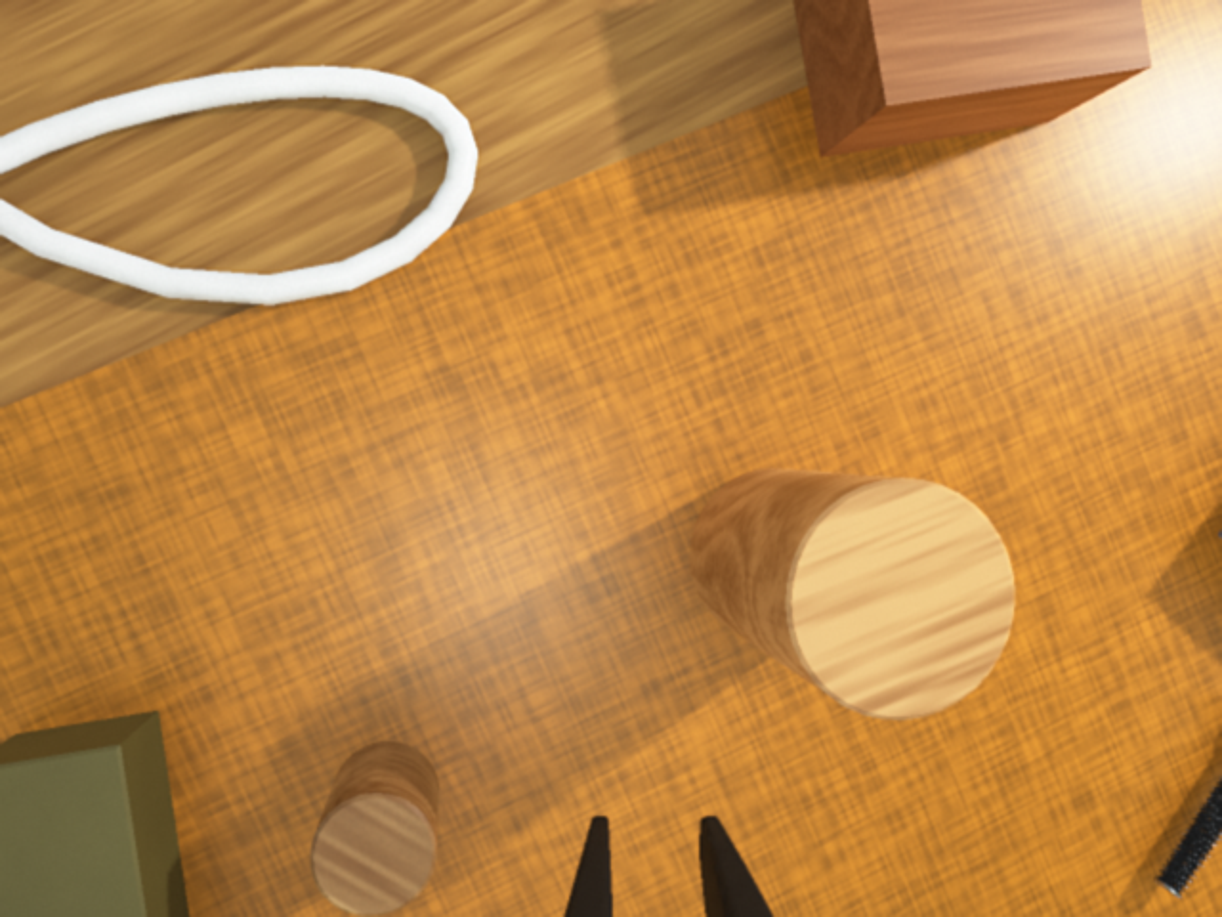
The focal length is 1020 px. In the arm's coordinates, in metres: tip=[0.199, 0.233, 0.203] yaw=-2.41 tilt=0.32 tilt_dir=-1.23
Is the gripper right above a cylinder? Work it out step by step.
Cylinder: pixel (379, 830)
Spot straight below the gripper: (568, 665)
Error right in the image ≈ -0.043 m
Error up in the image ≈ -0.024 m
Image right, in the arm's axes = (cos(yaw), sin(yaw)) = (cos(-2.41), sin(-2.41)) = (-0.744, -0.668)
Image up, in the arm's axes = (-sin(yaw), cos(yaw)) = (0.668, -0.744)
Move = error right × image right + error up × image up = -0.043 × (-0.744, -0.668) + (-0.024) × (0.668, -0.744) = (0.016, 0.047) m
New position = tip + move = (0.199, 0.233) + (0.016, 0.047) = (0.215, 0.280) m
Length of the move = √(0.016² + 0.047²) = 0.050 m
Lined up (within 0.02 m)? 0.050 ≥ 0.02, so no
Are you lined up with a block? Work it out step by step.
Block: pixel (88, 822)
Spot straight below the gripper: (568, 665)
Error right in the image ≈ -0.101 m
Error up in the image ≈ -0.022 m
Image right, in the arm's axes = (cos(yaw), sin(yaw)) = (cos(-2.41), sin(-2.41)) = (-0.744, -0.668)
Image up, in the arm's axes = (-sin(yaw), cos(yaw)) = (0.668, -0.744)
Move = error right × image right + error up × image up = -0.101 × (-0.744, -0.668) + (-0.022) × (0.668, -0.744) = (0.060, 0.084) m
New position = tip + move = (0.199, 0.233) + (0.060, 0.084) = (0.259, 0.317) m
Length of the move = √(0.060² + 0.084²) = 0.103 m
Lined up (within 0.02 m)? 0.103 ≥ 0.02, so no
